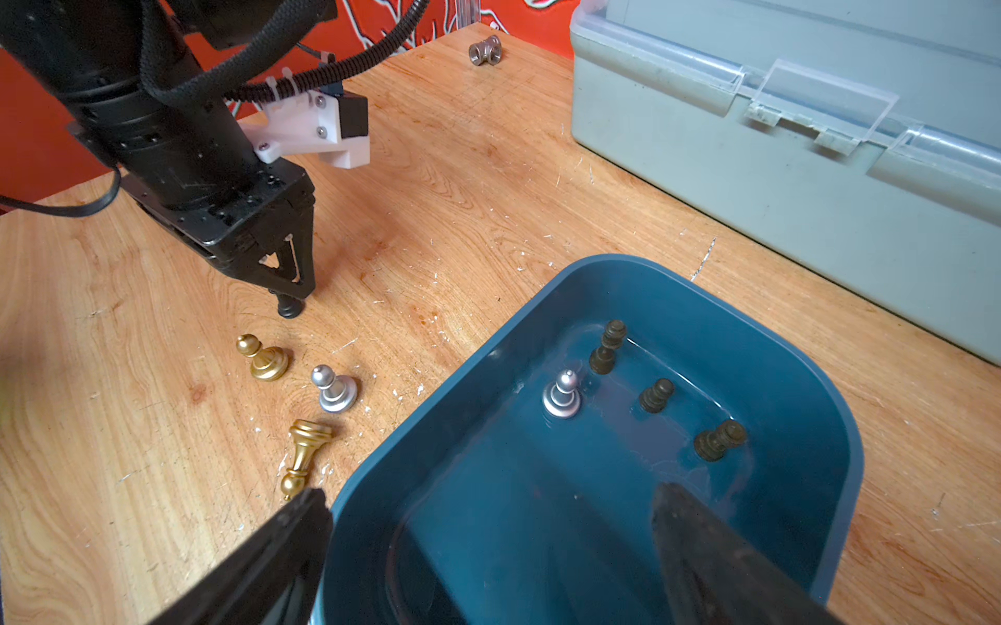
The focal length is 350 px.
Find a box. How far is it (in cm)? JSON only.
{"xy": [812, 389], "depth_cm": 18.3}
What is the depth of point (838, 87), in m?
0.218
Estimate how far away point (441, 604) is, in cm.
18.4
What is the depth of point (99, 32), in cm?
13.2
